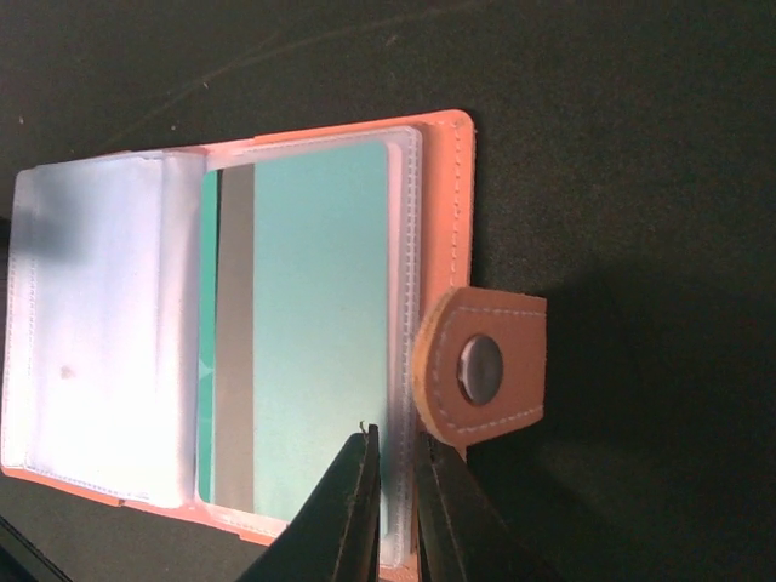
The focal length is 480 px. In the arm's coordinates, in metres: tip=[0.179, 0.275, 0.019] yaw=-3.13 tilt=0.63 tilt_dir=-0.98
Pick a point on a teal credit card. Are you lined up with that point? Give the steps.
Teal credit card: pixel (321, 327)
Where the gripper would land if lowered vertically: (399, 455)
Gap right in the image ≈ -0.019 m
Gap up in the image ≈ 0.026 m
Image right, in the arm's axes = (cos(yaw), sin(yaw)) = (cos(-3.13), sin(-3.13)) = (-1.000, -0.012)
Image up, in the arm's axes = (-sin(yaw), cos(yaw)) = (0.012, -1.000)
Move = gap right × image right + gap up × image up = -0.019 × (-1.000, -0.012) + 0.026 × (0.012, -1.000) = (0.019, -0.026) m
New position = tip + move = (0.179, 0.275) + (0.019, -0.026) = (0.198, 0.249) m
Length of the move = √(0.019² + (-0.026)²) = 0.032 m
Lined up (within 0.02 m)? 0.032 ≥ 0.02, so no
